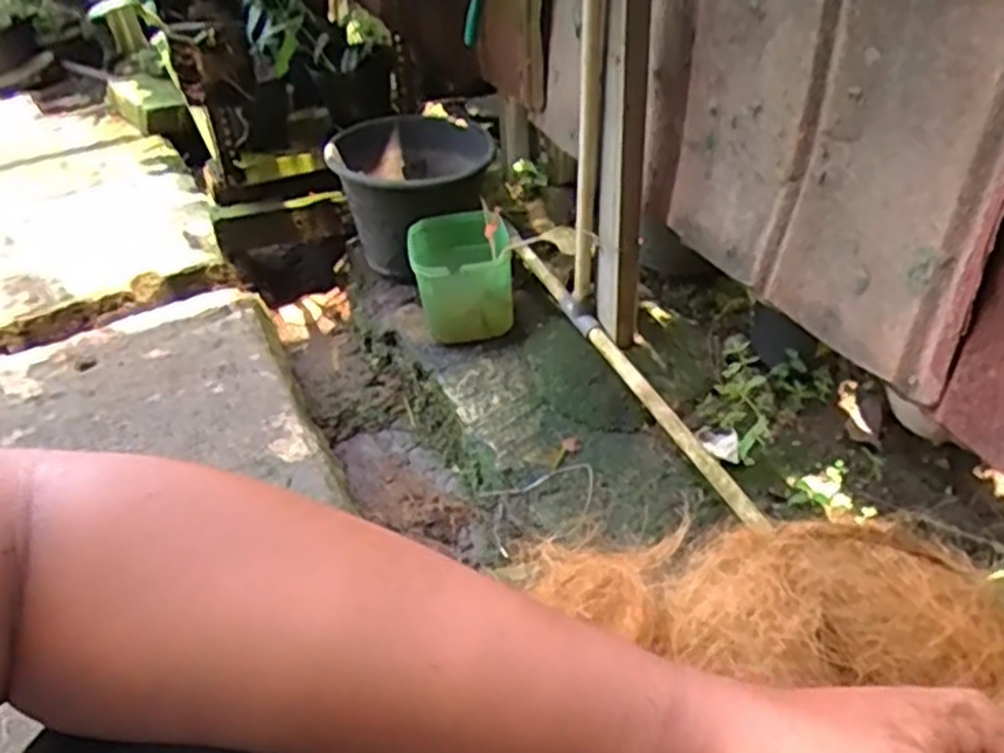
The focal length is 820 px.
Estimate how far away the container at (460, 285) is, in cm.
129.7
